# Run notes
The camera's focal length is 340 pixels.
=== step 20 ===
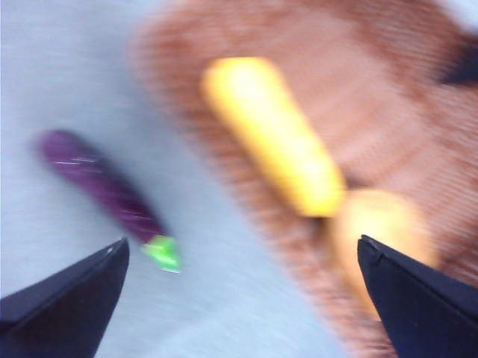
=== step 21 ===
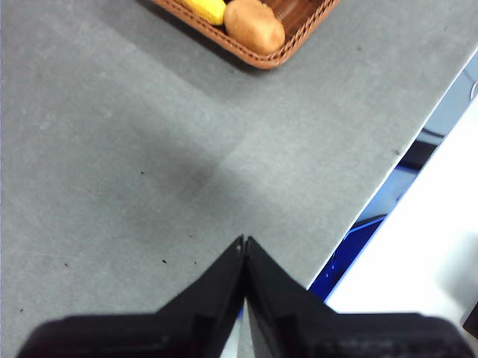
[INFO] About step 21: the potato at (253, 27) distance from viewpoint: 16.9 inches
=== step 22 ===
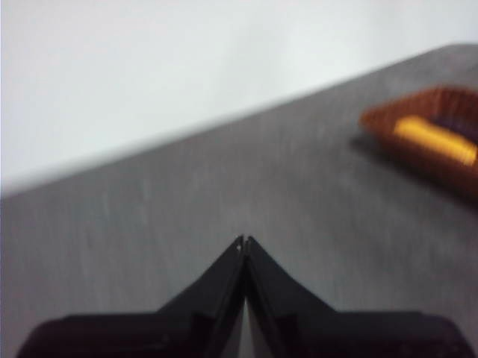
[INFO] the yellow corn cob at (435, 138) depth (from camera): 18.0 inches
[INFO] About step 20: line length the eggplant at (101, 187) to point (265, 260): 6.8 inches
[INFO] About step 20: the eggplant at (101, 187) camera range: 12.0 inches
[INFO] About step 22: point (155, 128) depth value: 28.1 inches
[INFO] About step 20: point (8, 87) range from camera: 13.9 inches
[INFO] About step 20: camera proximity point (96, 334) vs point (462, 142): Point (96, 334)
